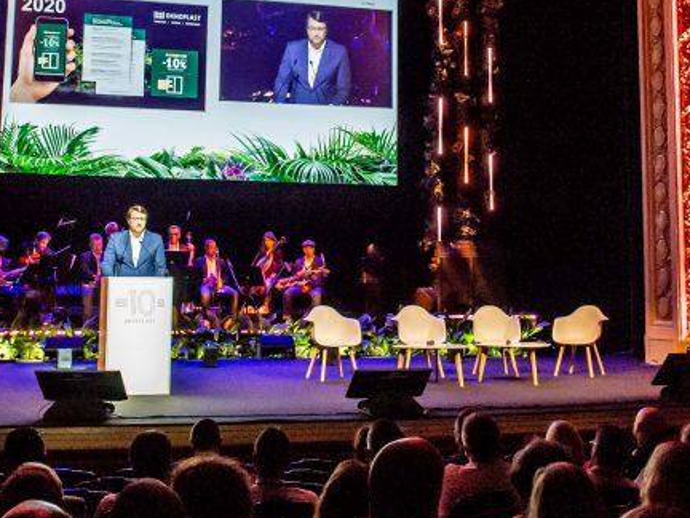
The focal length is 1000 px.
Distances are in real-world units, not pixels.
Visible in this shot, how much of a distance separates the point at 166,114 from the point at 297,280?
2626 millimetres

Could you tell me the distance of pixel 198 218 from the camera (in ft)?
42.3

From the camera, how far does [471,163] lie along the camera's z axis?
13419 mm

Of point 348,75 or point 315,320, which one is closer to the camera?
point 315,320

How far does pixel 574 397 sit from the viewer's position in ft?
26.3

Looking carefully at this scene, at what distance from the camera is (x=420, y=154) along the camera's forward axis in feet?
44.7

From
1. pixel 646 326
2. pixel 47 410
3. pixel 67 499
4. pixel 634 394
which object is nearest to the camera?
pixel 67 499

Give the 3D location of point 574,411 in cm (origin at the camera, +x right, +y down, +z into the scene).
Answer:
(167, 110, 734)

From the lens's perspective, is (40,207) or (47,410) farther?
(40,207)

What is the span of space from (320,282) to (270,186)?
4.62 ft

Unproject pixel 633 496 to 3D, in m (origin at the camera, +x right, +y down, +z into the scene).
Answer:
(1.01, 0.82, 3.55)

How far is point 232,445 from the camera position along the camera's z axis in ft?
21.4

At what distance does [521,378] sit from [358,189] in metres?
4.18

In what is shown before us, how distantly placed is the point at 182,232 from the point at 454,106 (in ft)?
13.1

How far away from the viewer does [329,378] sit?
394 inches

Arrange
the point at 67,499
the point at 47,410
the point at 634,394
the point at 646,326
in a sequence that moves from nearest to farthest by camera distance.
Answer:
the point at 67,499 → the point at 47,410 → the point at 634,394 → the point at 646,326

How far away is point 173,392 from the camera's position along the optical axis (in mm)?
8264

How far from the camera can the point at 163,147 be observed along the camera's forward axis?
1224 cm

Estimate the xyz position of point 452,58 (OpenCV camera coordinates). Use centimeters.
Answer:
(149, -276, 1346)

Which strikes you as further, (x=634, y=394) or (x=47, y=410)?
(x=634, y=394)

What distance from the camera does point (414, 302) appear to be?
13.3 meters

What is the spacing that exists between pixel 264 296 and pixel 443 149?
312 centimetres

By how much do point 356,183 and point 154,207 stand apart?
2.61 metres
